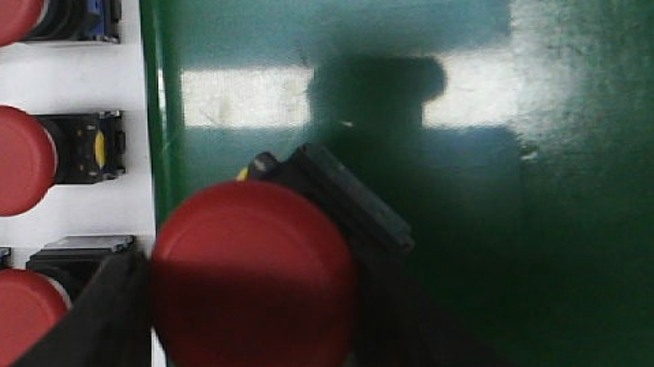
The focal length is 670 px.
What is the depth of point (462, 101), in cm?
20.0
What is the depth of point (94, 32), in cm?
27.1
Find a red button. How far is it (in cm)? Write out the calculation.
Position in the image: (251, 268)
Edge pixels: (152, 294), (355, 294)
Apparent span = 355 - 152 = 203 px
True span ≈ 3.5 cm
Depth = focal length * true span / apparent span = 670 * 3.5 / 203 = 11.6 cm
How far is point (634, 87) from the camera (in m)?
0.190
